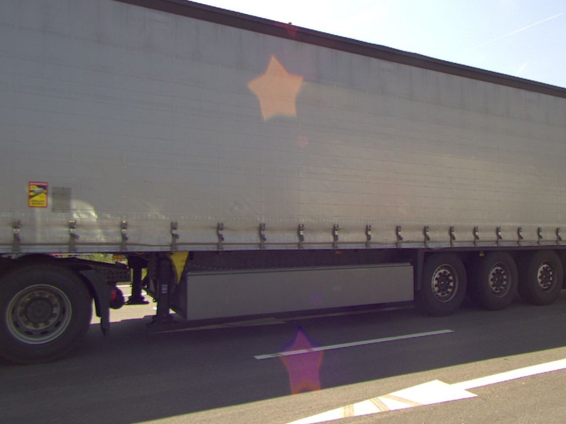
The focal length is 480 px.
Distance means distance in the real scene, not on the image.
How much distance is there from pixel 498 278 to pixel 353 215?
10.9ft

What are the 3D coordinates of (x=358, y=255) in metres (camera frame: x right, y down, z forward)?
(1.16, 0.65, 7.36)

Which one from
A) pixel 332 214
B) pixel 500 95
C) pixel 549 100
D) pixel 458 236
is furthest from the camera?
pixel 549 100

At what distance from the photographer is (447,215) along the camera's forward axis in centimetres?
768

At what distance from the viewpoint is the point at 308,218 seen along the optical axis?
6.59 metres

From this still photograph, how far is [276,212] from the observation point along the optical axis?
6.28m

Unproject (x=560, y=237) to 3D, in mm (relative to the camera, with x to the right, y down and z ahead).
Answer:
(5340, 474, 9000)

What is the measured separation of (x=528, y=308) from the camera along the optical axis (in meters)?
8.00

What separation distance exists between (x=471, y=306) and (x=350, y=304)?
204cm

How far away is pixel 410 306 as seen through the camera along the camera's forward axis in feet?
26.1

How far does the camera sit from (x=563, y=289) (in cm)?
907

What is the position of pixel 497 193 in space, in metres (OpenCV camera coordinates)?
(3.72, -0.30, 8.18)

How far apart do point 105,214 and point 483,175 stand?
6.02 m

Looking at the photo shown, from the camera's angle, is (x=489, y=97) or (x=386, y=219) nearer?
(x=386, y=219)

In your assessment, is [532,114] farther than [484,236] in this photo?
Yes

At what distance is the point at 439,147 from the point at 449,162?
1.03 feet

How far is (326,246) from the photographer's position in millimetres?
7043

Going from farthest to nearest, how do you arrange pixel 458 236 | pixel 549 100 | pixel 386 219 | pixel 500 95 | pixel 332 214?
pixel 549 100 → pixel 500 95 → pixel 458 236 → pixel 386 219 → pixel 332 214

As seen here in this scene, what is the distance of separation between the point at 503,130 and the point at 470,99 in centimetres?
90

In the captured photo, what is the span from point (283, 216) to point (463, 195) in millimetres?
3329

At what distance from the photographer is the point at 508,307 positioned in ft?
26.4

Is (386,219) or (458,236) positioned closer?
(386,219)

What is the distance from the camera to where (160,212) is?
561 centimetres
